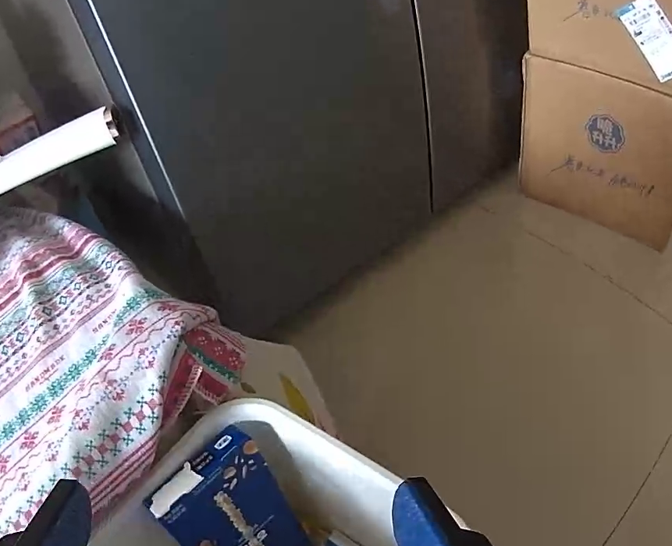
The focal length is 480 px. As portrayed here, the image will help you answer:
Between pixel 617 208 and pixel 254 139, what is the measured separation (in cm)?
68.1

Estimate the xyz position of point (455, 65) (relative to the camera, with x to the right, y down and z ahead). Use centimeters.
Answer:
(20.0, -33.4, 70.7)

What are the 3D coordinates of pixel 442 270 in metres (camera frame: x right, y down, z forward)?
(0.176, -0.008, 0.788)

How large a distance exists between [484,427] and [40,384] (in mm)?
509

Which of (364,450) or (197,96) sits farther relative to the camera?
(364,450)

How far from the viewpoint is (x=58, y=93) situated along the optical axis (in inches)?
24.23

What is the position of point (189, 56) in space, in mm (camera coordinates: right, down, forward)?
(-129, -214, 417)

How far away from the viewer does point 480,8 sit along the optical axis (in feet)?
2.27

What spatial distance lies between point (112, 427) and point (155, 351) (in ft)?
0.19

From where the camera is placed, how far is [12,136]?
62.7cm

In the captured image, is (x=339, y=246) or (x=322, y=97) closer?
(x=322, y=97)

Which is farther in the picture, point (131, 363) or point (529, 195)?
point (529, 195)

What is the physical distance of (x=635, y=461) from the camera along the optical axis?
0.51m

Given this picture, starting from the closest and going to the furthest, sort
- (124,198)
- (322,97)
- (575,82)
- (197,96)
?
(197,96)
(322,97)
(124,198)
(575,82)

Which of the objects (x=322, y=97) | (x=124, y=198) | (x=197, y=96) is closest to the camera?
(x=197, y=96)

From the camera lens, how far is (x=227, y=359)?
13.43 inches

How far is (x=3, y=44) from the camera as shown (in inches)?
27.87

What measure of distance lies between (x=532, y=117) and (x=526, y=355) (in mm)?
437

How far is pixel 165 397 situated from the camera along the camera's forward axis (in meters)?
0.29

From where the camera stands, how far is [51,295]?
1.252 ft

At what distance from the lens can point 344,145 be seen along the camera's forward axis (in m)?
0.61

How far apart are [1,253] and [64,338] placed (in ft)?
0.71

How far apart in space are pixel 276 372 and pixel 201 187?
0.700 feet
